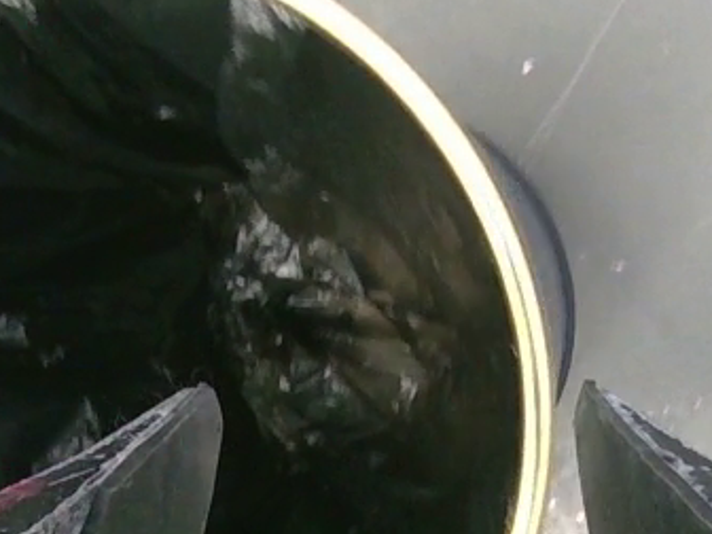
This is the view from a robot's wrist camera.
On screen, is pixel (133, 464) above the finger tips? no
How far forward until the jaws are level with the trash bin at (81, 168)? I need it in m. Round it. 0.14 m
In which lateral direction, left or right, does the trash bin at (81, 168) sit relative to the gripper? left
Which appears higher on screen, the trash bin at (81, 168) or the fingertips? the trash bin at (81, 168)
